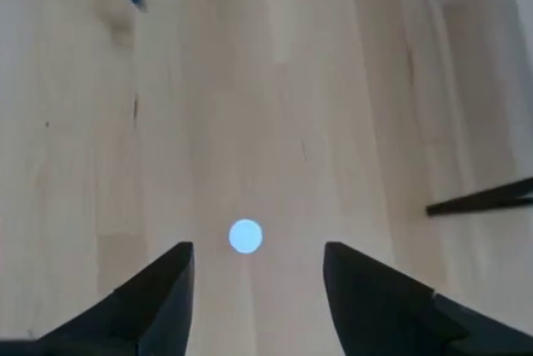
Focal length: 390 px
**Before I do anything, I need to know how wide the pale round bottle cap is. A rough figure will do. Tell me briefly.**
Best guess: 3 centimetres.

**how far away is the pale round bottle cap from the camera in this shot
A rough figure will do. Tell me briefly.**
38 centimetres.

